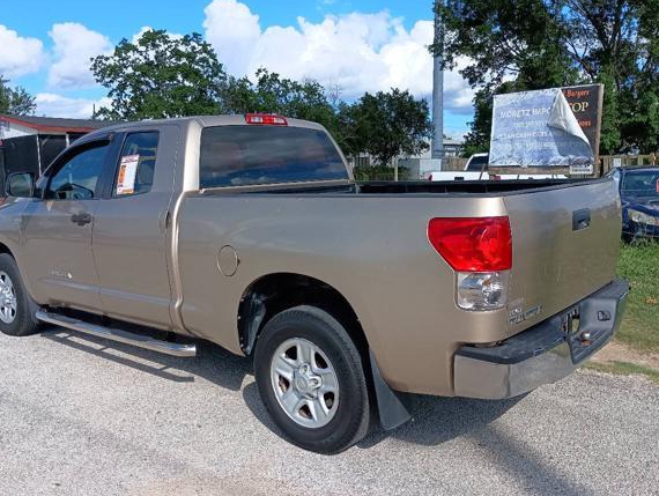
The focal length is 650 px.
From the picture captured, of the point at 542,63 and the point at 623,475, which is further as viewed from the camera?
the point at 542,63

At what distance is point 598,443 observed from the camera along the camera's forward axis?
3.93 m

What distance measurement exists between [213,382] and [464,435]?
2045 mm

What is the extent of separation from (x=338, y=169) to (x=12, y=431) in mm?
3247

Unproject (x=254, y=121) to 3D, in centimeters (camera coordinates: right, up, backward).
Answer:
(-59, 100, -518)

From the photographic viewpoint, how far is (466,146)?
31.6 m

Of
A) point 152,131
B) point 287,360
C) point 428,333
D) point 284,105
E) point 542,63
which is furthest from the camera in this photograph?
point 284,105

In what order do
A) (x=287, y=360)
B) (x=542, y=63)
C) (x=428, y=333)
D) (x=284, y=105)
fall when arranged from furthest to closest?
1. (x=284, y=105)
2. (x=542, y=63)
3. (x=287, y=360)
4. (x=428, y=333)

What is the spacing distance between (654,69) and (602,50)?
1.80 meters

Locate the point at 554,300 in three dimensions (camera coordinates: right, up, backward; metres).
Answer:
(1.26, -0.29, -3.64)

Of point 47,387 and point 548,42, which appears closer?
point 47,387

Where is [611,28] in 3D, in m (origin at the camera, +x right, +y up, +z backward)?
(9.41, 7.34, -21.90)

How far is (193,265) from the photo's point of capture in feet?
14.4

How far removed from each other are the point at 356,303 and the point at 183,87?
23974 millimetres

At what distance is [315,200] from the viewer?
374 cm

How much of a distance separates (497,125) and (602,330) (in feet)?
28.9

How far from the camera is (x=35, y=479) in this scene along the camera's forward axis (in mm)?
3635

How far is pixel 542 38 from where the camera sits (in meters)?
22.1

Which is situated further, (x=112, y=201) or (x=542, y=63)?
(x=542, y=63)

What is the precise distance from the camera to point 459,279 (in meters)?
3.17

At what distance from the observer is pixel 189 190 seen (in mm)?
4553

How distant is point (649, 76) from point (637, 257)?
15.3m

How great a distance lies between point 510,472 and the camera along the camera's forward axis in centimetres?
362
